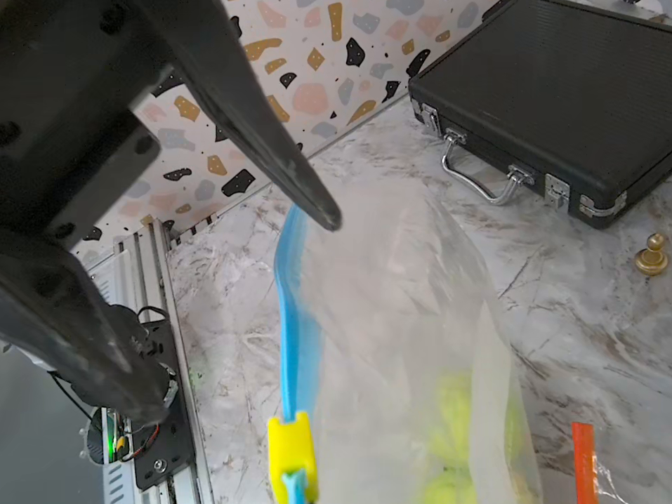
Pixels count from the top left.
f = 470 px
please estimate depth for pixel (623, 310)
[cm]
43.9 centimeters

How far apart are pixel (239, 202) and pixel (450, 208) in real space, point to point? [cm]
32.3 centimeters

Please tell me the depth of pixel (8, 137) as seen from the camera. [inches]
4.6 inches

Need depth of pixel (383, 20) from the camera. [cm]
73.5 centimeters

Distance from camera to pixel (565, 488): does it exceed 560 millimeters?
nope

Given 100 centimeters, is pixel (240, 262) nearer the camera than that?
yep

